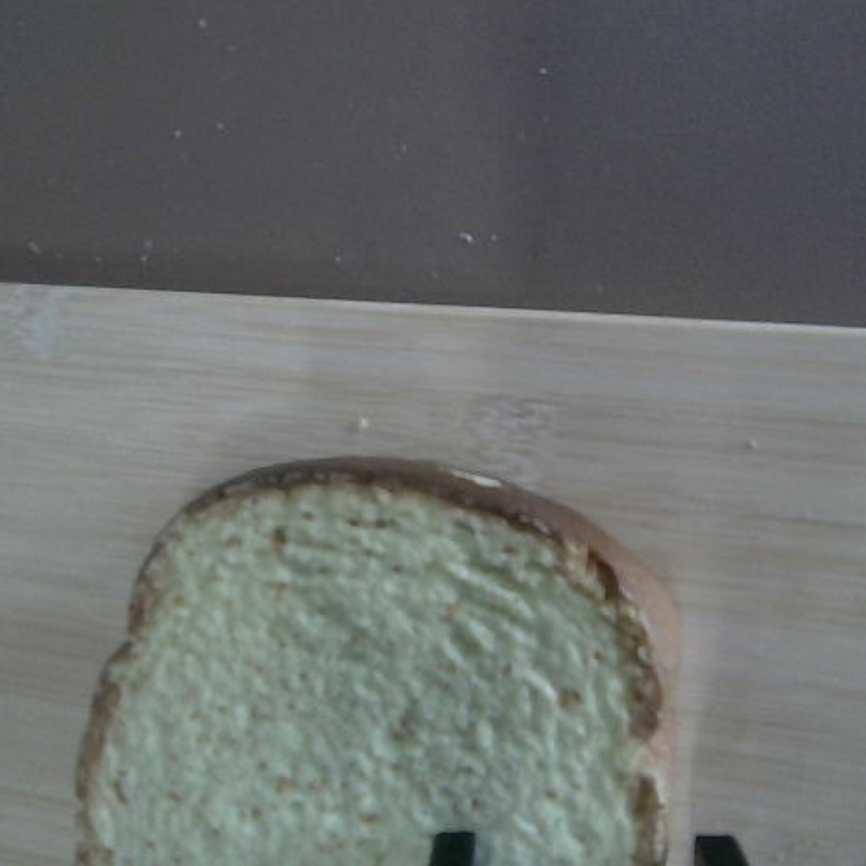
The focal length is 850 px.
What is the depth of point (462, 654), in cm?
15.1
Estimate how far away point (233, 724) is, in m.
0.161
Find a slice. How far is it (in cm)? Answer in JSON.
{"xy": [381, 654], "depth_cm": 15.4}
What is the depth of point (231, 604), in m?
0.160
